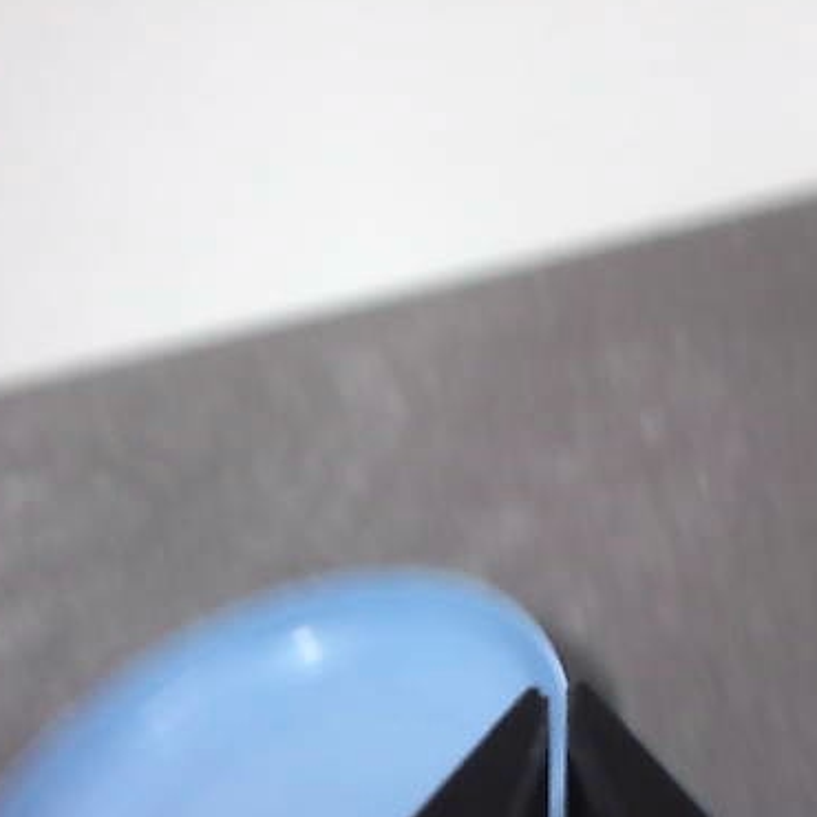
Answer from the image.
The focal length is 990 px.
Tell me how far into the scene the blue plate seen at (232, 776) sits, measured from the camera.
A: 59.6 centimetres
B: 35.0 centimetres
B
How far is the blue plate displaced vertically from the end effector's aim, in the end effector frame?
A: up: 15.1 centimetres
B: down: 15.1 centimetres
B
The blue plate on the left side of the tool?
A: No
B: Yes
B
